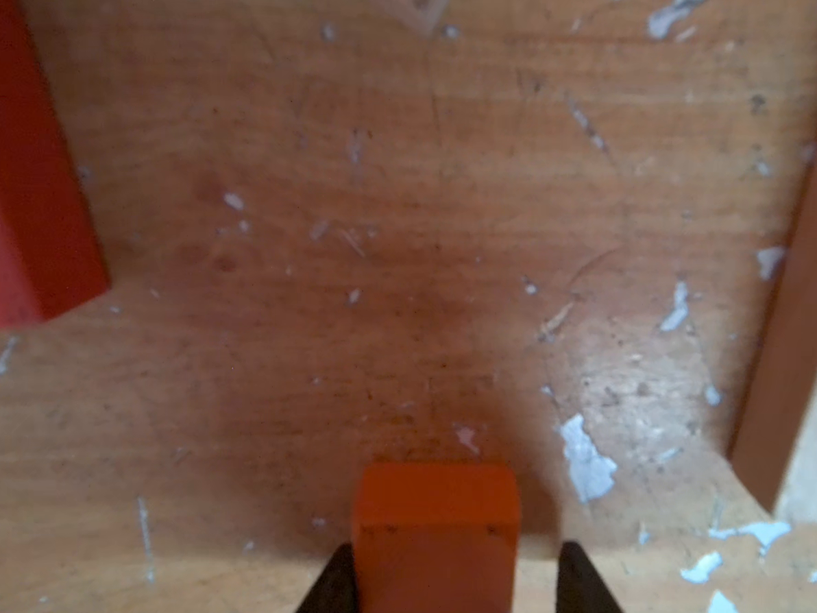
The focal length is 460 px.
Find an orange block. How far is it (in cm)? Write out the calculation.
Location: (434, 513)
Edges: (359, 597), (511, 597)
Size in pixels = 511 - 359 = 152 px
Actual size ≈ 2.7 cm
Distance = focal length * actual size / size in pixels = 460 * 2.7 / 152 = 8.2 cm
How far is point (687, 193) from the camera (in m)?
0.076
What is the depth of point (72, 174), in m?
0.072
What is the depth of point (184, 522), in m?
0.095
